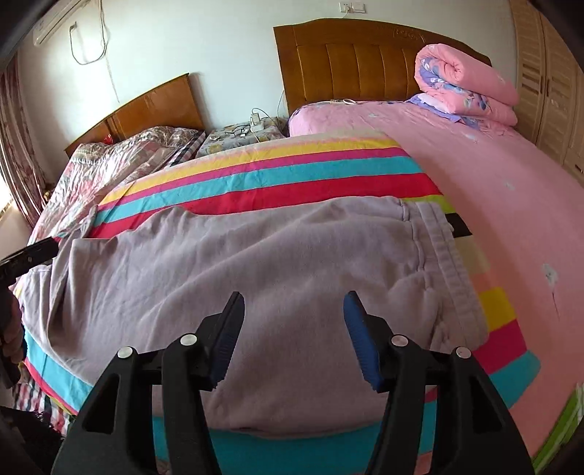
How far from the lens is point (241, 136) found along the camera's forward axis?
1.220 m

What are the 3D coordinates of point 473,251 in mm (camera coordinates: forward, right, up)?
(228, 238, -12)

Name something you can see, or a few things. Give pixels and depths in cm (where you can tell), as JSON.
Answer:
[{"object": "rolled pink quilt", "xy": [467, 88]}, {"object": "pants", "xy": [256, 274], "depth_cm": 21.7}, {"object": "wooden headboard", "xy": [358, 59], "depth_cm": 102.9}, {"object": "pink bed", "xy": [511, 190]}]

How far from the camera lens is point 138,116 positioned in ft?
3.953

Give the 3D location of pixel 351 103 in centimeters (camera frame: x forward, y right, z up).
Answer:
(111.1, 33.9, 82.0)

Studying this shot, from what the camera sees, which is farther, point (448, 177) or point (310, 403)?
point (448, 177)

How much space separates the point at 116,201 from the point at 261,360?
1.926 feet

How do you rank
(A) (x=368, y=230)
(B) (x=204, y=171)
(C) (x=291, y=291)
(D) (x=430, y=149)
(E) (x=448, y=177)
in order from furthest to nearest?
(D) (x=430, y=149) > (E) (x=448, y=177) > (B) (x=204, y=171) > (A) (x=368, y=230) > (C) (x=291, y=291)

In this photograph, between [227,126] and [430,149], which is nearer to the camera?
[430,149]

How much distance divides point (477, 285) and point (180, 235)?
40.0 cm

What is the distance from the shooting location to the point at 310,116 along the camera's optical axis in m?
0.977

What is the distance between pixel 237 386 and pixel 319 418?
68 mm

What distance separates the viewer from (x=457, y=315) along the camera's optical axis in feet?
0.502

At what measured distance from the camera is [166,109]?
123.6cm

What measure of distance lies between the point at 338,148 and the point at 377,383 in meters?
0.452

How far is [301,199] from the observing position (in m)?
0.331

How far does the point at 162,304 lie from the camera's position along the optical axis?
21.2 cm

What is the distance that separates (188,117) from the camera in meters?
1.325
